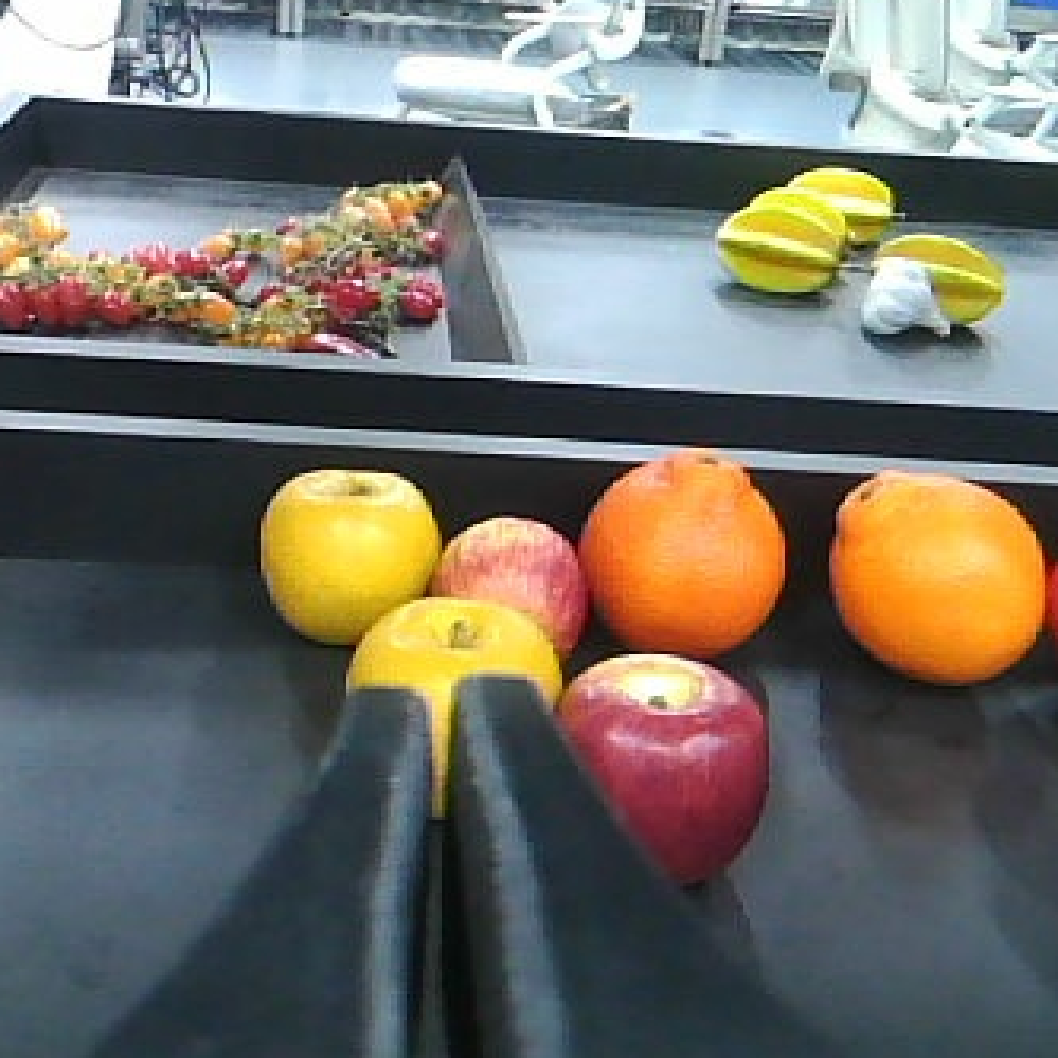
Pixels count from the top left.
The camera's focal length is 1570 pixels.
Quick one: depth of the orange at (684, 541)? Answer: The orange at (684, 541) sits about 692 mm away.
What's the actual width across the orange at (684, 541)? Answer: Probably around 92 mm.
